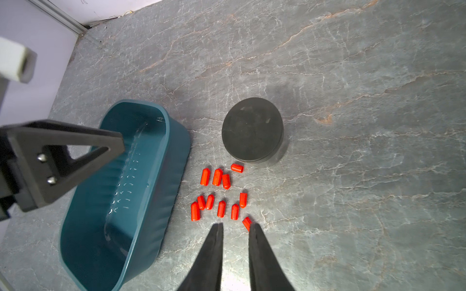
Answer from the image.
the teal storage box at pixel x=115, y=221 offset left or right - Left: 22.0 centimetres
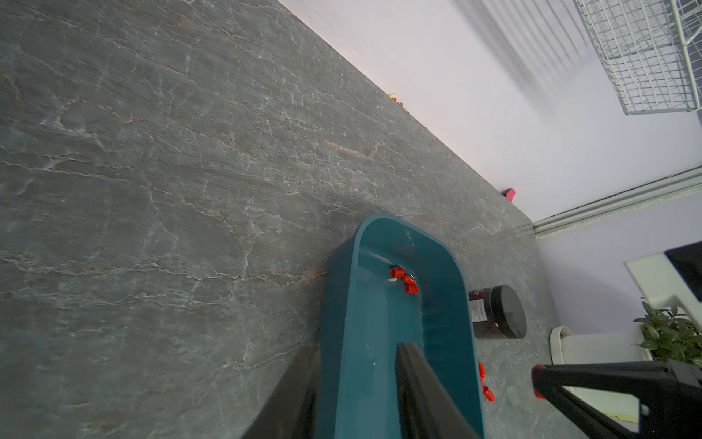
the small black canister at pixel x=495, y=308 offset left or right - Right: 20.0 centimetres
